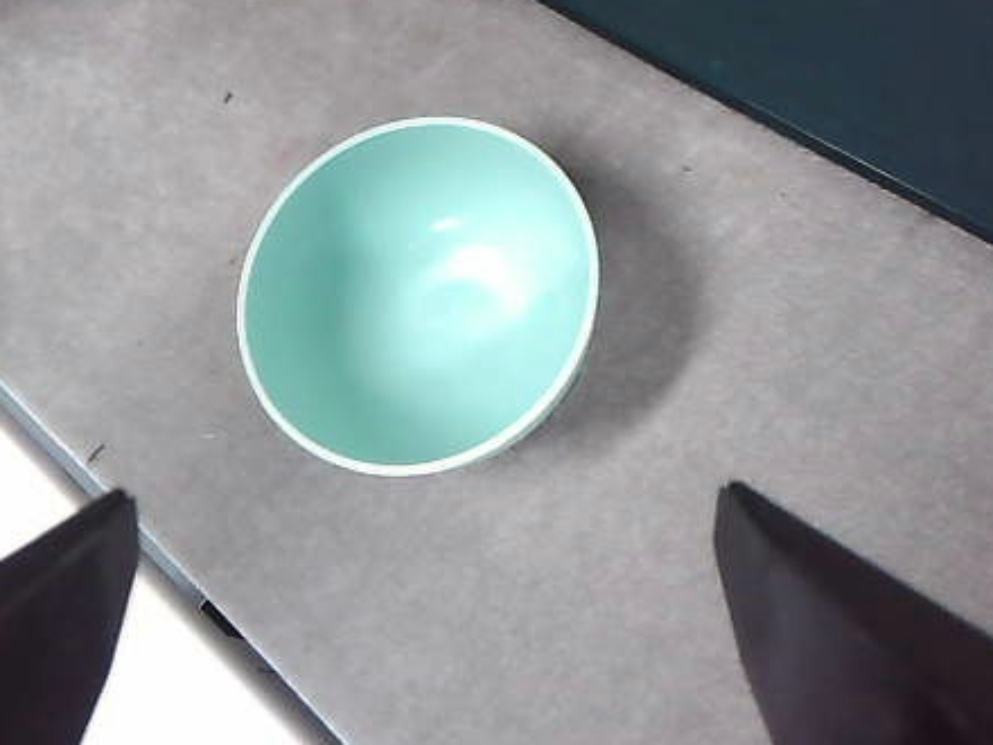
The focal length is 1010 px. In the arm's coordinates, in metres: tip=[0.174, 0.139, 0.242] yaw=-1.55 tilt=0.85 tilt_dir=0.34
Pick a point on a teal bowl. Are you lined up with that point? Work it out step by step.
Teal bowl: pixel (423, 294)
Spot straight below the gripper: (664, 654)
Offset right in the picture ≈ -0.077 m
Offset up in the picture ≈ 0.127 m
Picture right, in the arm's axes = (cos(yaw), sin(yaw)) = (cos(-1.55), sin(-1.55)) = (0.021, -1.000)
Picture up, in the arm's axes = (-sin(yaw), cos(yaw)) = (1.000, 0.021)
Move = offset right × picture right + offset up × picture up = -0.077 × (0.021, -1.000) + 0.127 × (1.000, 0.021) = (0.125, 0.080) m
Target = tip + move = (0.174, 0.139) + (0.125, 0.080) = (0.299, 0.219) m
Distance to move = √(0.125² + 0.080²) = 0.148 m
Lined up (within 0.02 m)? 0.148 ≥ 0.02, so no
